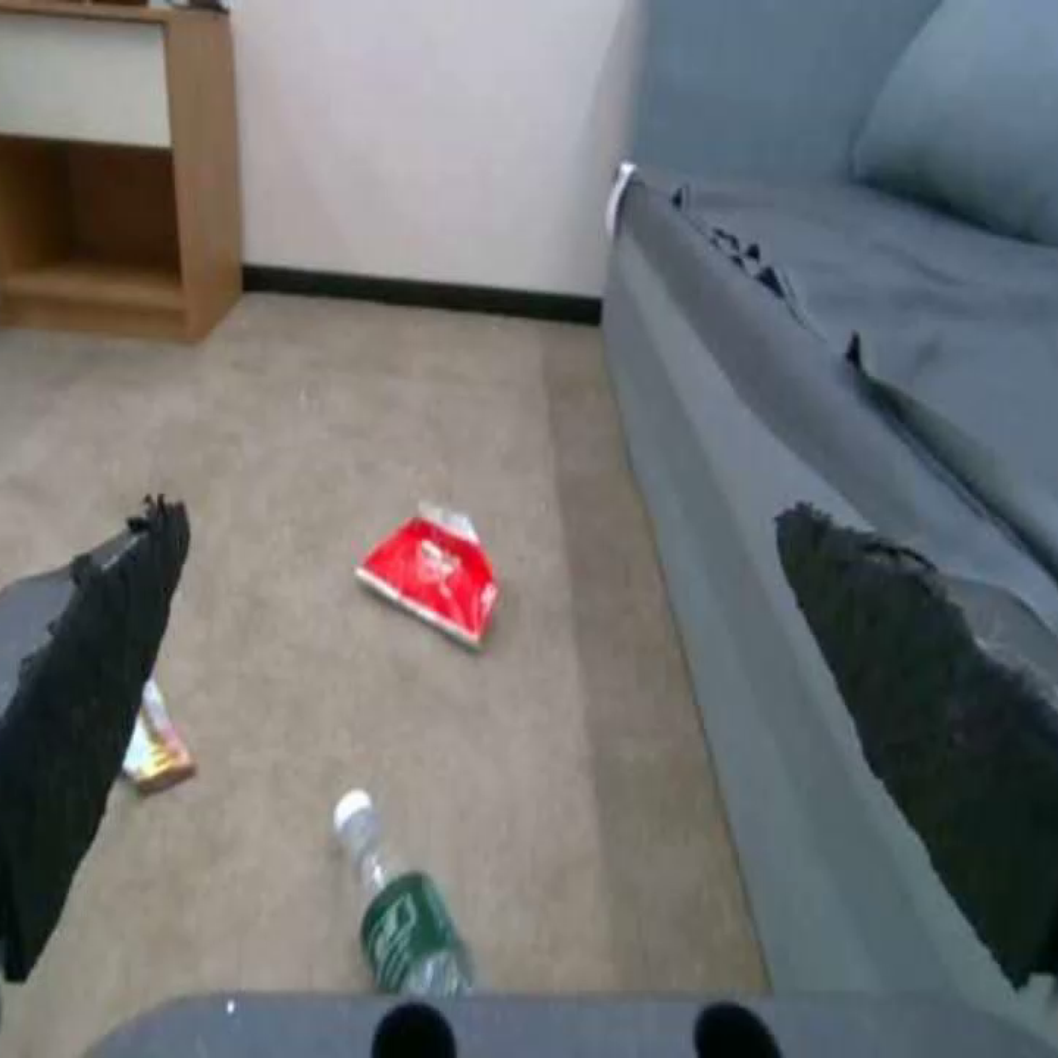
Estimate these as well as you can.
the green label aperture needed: 5.7 cm.
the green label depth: 45.7 cm.
